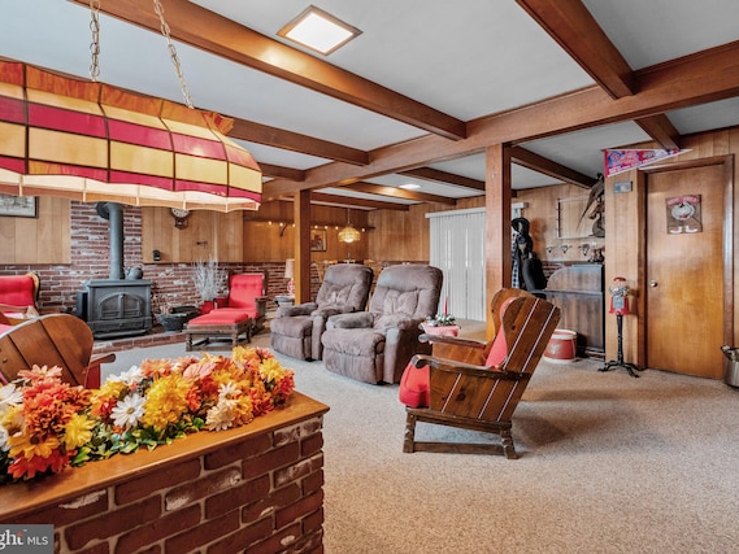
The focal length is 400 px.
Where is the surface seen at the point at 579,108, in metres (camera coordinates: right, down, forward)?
(1.54, -1.24, 2.89)

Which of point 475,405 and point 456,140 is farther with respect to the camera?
point 456,140

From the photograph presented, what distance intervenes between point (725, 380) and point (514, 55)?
3.41 m

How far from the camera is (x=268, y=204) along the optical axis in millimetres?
7891

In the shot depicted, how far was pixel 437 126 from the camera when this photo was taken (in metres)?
3.34

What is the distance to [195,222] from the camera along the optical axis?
22.7 feet

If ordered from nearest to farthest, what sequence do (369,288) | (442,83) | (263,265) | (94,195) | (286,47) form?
(94,195), (286,47), (442,83), (369,288), (263,265)

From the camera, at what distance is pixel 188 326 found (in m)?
5.03

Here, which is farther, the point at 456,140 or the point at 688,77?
the point at 456,140

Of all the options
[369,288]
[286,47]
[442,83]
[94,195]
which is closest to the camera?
[94,195]

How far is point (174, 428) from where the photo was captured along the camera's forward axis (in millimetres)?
1089

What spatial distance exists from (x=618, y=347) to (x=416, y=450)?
2909 millimetres

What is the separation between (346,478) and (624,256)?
376 centimetres

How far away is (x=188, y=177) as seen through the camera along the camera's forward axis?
122cm

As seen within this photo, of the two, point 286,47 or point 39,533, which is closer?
point 39,533

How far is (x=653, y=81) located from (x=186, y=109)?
2819 mm

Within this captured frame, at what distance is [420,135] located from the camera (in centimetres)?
397

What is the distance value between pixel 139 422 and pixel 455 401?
1746mm

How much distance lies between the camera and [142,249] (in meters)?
6.36

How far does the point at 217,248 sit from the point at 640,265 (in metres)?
6.31

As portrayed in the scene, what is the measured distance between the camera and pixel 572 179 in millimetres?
5263

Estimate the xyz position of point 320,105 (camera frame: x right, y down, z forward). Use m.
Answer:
(-0.40, -1.38, 3.25)

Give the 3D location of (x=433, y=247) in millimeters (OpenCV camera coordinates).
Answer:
(1327, -621, 8298)
